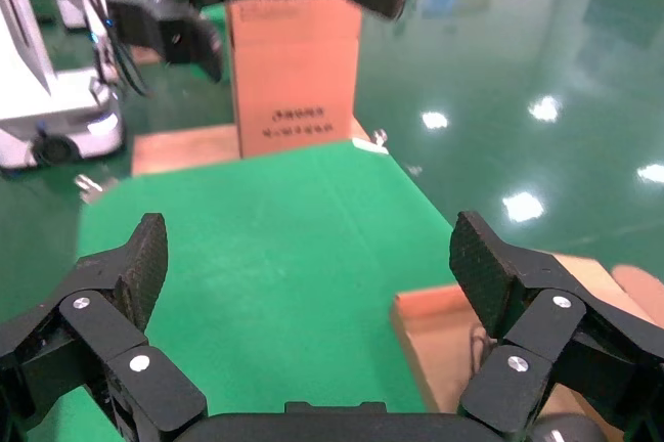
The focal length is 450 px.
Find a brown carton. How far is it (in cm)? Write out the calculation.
Position in the image: (294, 75)
Edges: (234, 76), (357, 66)
Size in pixels = √((357 - 234)² + (76 - 66)²) = 123 px
Real size ≈ 39.5 cm
Depth = focal length × real size / size in pixels = 450 × 39.5 / 123 = 144.5 cm
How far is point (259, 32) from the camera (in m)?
1.311
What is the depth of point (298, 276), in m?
0.635
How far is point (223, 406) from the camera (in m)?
0.491
